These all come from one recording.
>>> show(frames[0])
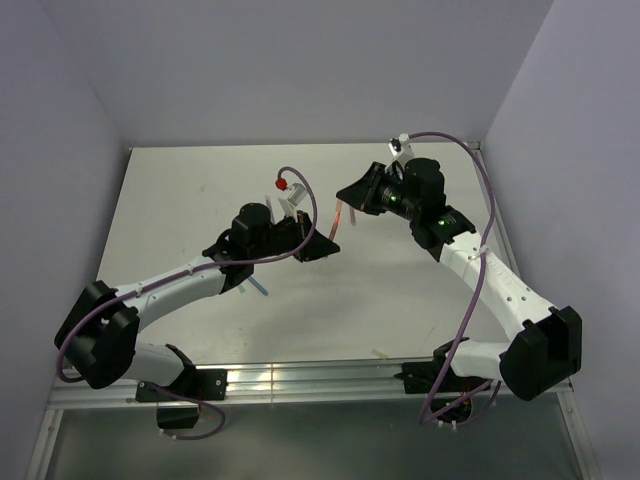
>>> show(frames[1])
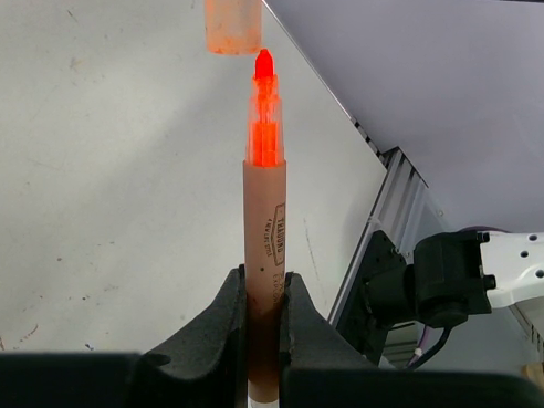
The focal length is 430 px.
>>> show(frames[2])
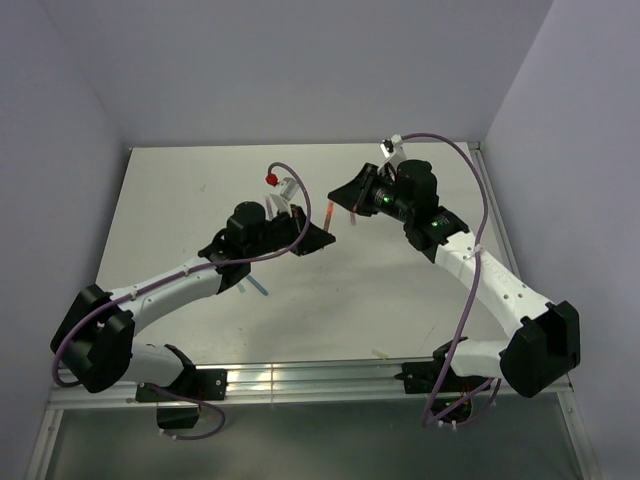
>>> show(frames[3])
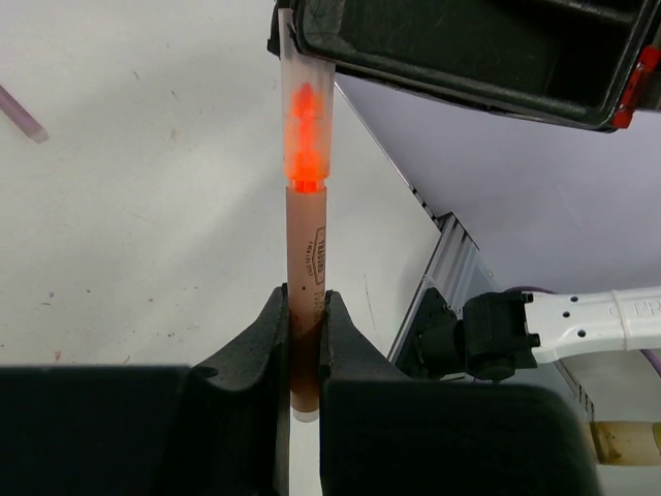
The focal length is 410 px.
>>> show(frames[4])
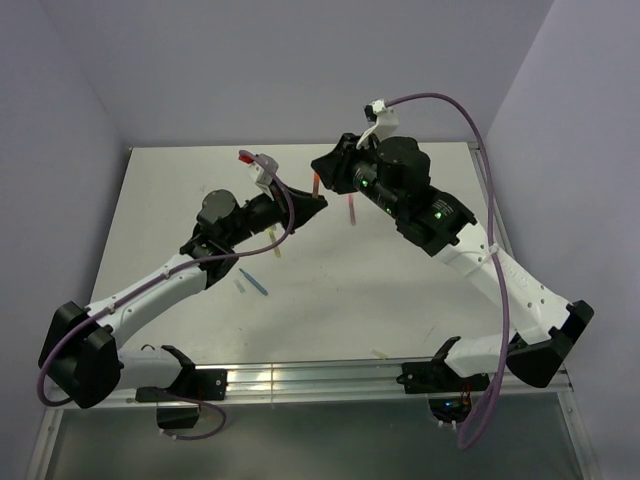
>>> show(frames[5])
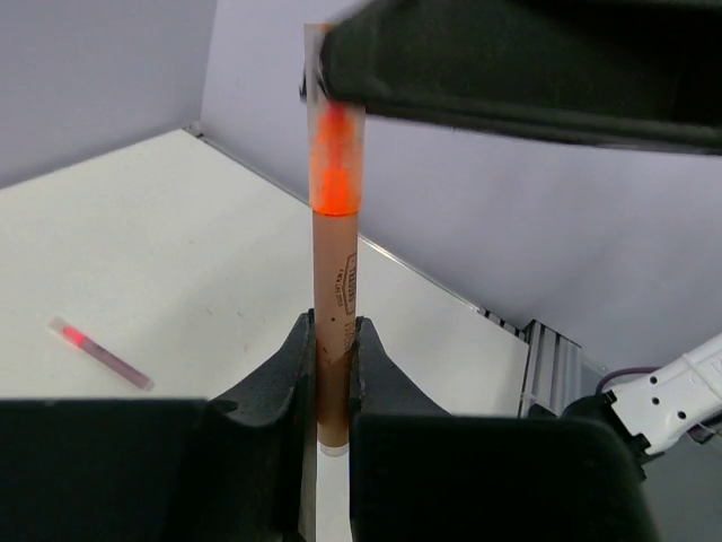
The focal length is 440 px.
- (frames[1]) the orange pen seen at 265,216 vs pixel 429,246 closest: the orange pen seen at 265,216
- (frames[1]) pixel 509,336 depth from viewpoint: 779 mm
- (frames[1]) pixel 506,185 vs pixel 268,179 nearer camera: pixel 268,179
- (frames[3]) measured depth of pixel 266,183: 449 mm
